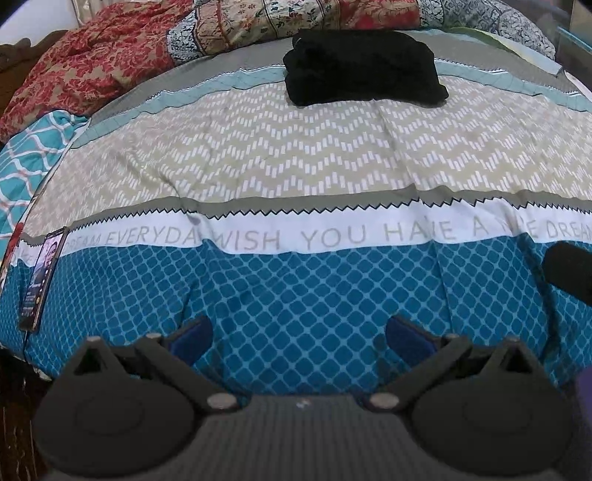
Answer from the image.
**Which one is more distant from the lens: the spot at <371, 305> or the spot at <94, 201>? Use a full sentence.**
Of the two, the spot at <371, 305> and the spot at <94, 201>, the farther is the spot at <94, 201>.

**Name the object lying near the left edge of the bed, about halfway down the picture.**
It is a smartphone with its screen lit.

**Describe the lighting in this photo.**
The scene is evenly lit with soft light, and the details of the fabric are clearly visible.

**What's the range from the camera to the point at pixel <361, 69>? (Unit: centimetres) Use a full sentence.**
The distance from the camera to the point at pixel <361, 69> is 29.5cm.

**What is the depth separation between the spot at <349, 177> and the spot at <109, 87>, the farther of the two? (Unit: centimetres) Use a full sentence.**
The spot at <109, 87> is more remote from the camera than the spot at <349, 177> by 24.4cm.

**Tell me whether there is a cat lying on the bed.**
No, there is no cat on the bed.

